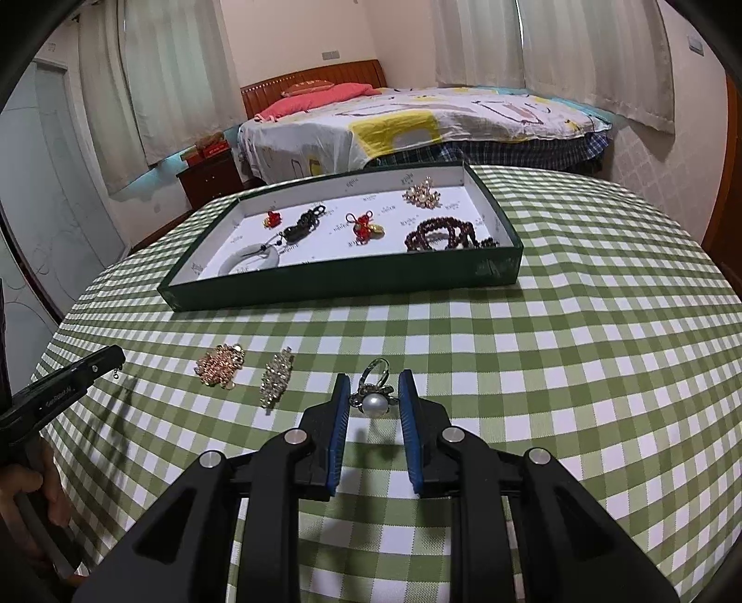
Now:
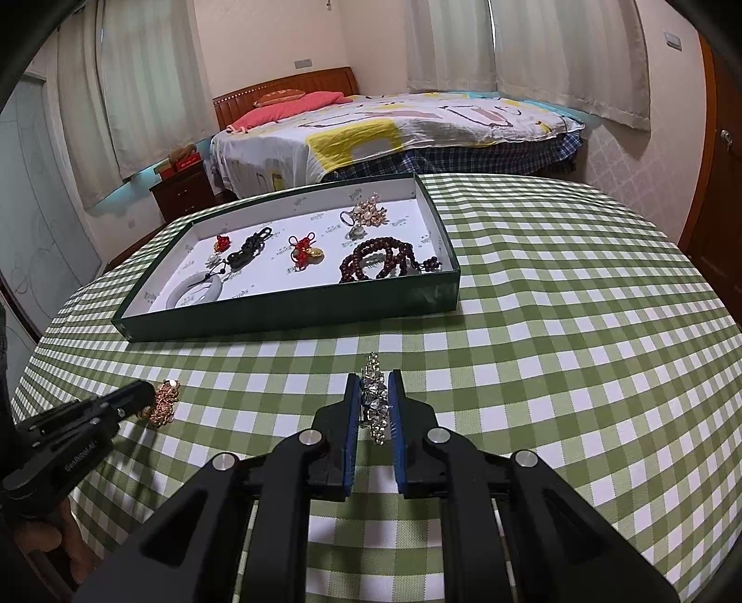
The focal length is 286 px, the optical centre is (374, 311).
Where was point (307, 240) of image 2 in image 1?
[366, 217]
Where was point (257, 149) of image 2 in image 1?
[292, 135]
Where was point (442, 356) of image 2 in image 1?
[507, 323]
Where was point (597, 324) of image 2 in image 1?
[633, 305]
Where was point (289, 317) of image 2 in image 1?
[361, 283]
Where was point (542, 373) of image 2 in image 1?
[592, 341]
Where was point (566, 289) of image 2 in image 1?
[605, 273]
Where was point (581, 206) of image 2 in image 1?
[613, 202]
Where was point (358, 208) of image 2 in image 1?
[412, 191]
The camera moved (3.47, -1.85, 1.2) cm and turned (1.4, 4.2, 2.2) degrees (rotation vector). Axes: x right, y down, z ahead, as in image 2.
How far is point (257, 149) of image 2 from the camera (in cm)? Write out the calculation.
In image 1: (292, 135)
Lens distortion: too large to triangulate
Depth by eye ≈ 73.3 cm
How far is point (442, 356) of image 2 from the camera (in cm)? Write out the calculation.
In image 1: (507, 323)
Lens distortion: too large to triangulate
Depth by eye ≈ 17.0 cm
